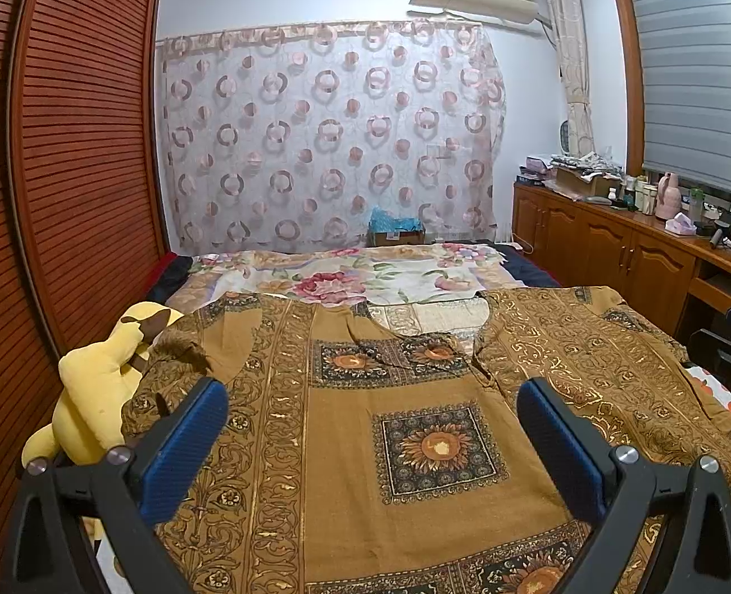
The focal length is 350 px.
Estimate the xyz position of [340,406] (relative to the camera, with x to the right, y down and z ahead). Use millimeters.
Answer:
(-23, 103, 314)

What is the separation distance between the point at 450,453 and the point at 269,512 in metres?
0.146

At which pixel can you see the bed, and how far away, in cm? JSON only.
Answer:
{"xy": [377, 279], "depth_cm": 128.5}

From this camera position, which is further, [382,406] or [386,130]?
[386,130]

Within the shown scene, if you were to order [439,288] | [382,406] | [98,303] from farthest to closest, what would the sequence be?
1. [439,288]
2. [98,303]
3. [382,406]

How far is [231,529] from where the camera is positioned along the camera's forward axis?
0.187m

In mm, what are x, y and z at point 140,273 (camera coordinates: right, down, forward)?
(-786, -73, 1020)

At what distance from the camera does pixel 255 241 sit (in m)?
2.155

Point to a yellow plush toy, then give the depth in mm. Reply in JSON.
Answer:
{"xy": [96, 402], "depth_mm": 383}

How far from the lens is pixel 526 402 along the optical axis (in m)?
0.099

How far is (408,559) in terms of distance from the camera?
0.566 ft

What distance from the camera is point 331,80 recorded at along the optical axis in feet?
5.906

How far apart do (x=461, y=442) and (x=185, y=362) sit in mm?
280

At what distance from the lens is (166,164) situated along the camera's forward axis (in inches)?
72.99

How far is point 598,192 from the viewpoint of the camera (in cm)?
149.0

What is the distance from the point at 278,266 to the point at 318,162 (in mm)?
923

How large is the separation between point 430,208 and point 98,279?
6.330 ft

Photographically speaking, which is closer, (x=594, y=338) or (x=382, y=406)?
(x=382, y=406)

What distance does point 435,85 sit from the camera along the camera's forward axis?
185.9 cm
